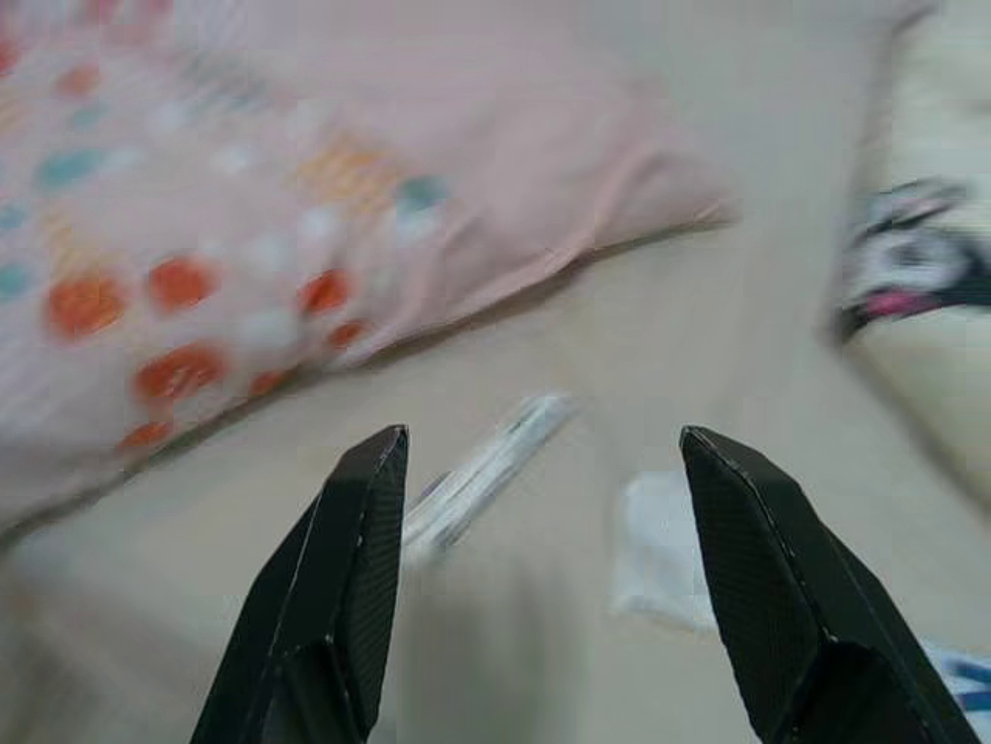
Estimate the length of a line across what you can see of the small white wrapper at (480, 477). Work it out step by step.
Physical size ~ 3.0 cm
Edge pixels: (464, 462), (498, 493)
Size in the image = sqrt((498 - 464)**2 + (493 - 462)**2) = 46 px
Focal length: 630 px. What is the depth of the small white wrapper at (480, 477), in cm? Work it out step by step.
Distance from the camera = focal length * physical size / size in the image = 630 * 3.0 / 46 = 41.1 cm
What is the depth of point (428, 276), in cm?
38.0
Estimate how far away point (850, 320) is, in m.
0.471
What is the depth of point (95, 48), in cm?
37.4
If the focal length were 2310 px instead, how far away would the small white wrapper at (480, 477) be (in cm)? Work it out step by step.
Distance from the camera = focal length * physical size / size in the image = 2310 * 3.0 / 46 = 150.7 cm
